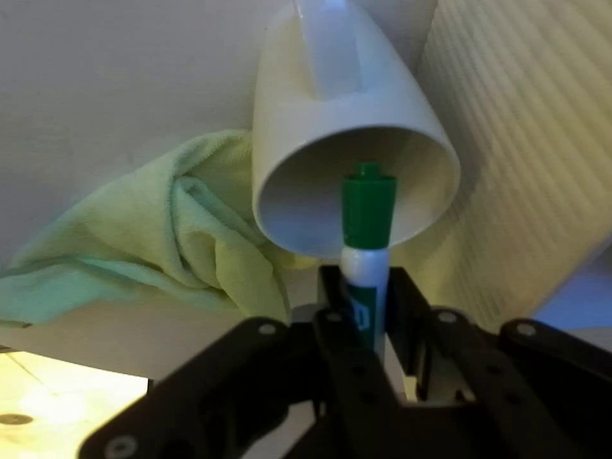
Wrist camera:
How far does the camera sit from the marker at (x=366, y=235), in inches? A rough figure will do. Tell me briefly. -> The marker at (x=366, y=235) is at a depth of 6 inches.
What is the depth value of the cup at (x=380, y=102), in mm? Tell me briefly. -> Seen from the camera, the cup at (x=380, y=102) lies at a depth of 162 millimetres.
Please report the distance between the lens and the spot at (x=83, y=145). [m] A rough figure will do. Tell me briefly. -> The spot at (x=83, y=145) appears at a camera distance of 0.28 metres.
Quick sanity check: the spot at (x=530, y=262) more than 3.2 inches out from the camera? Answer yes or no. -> Yes
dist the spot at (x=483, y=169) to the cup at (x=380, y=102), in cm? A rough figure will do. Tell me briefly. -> The distance from the spot at (x=483, y=169) to the cup at (x=380, y=102) is 5 centimetres.
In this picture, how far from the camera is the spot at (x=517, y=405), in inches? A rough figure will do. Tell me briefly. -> The depth of the spot at (x=517, y=405) is 3 inches.
